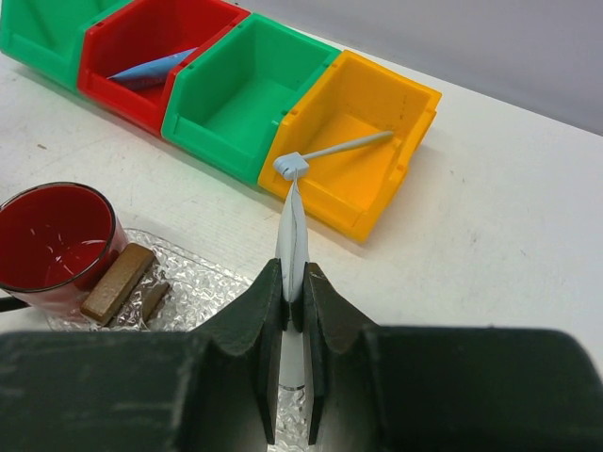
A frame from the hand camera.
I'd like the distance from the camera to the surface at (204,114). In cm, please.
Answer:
43.1 cm.
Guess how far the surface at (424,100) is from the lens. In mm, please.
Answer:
396 mm.
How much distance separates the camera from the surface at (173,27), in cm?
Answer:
48.5 cm.
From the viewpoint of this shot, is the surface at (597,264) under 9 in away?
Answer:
No.
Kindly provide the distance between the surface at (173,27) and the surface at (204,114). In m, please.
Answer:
0.152 m.
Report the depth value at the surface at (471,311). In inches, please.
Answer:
13.9 in.
